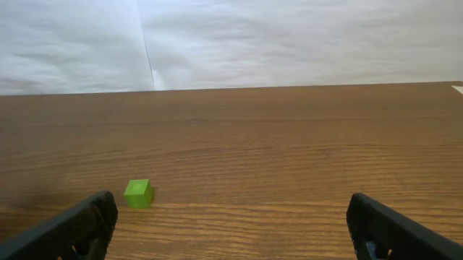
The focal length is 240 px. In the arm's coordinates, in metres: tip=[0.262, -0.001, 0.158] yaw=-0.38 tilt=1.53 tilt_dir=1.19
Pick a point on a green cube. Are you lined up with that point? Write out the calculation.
Green cube: at (138, 193)
Going straight down, the gripper lands: below the image
Offset right in the image ~ -0.128 m
Offset up in the image ~ 0.151 m
Image right, in the arm's axes = (cos(yaw), sin(yaw)) = (cos(-0.38), sin(-0.38)) = (0.929, -0.371)
Image up, in the arm's axes = (-sin(yaw), cos(yaw)) = (0.371, 0.929)
Move = offset right * image right + offset up * image up = -0.128 * (0.929, -0.371) + 0.151 * (0.371, 0.929) = (-0.063, 0.188) m
Goal = tip + move = (0.262, -0.001) + (-0.063, 0.188) = (0.199, 0.187) m
Distance to move = sqrt((-0.063)**2 + 0.188**2) = 0.198 m
Lined up (within 0.02 m)? 0.198 >= 0.02, so no
